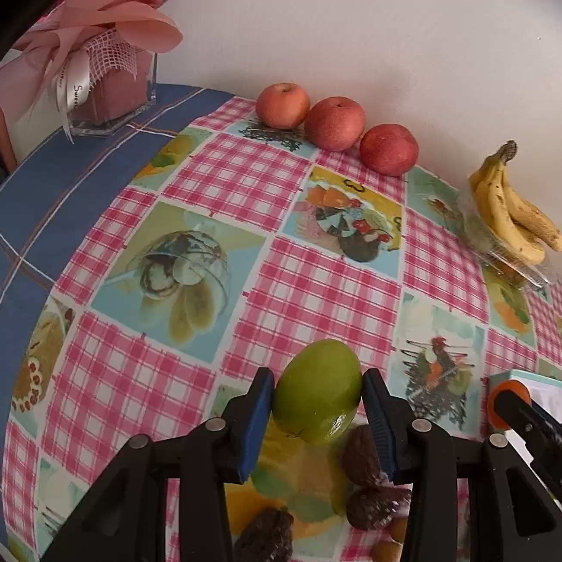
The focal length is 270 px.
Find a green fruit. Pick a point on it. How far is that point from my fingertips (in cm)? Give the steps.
Where the fingertips would meet: pixel (314, 373), depth ≈ 13.1 cm
Green fruit: pixel (316, 399), depth ≈ 10.0 cm
Forward = object depth - fingertip depth = 10.0 - 13.1 = -3.1 cm
Right of the fingertips ≈ 0.1 cm
Down from the fingertips ≈ 0.3 cm
Total distance = sqrt(forward^2 + right^2 + down^2) = sqrt((-3.1)^2 + 0.1^2 + 0.3^2) = 3.1 cm
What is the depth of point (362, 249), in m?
0.245
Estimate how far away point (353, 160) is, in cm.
31.6
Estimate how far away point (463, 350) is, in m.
0.238
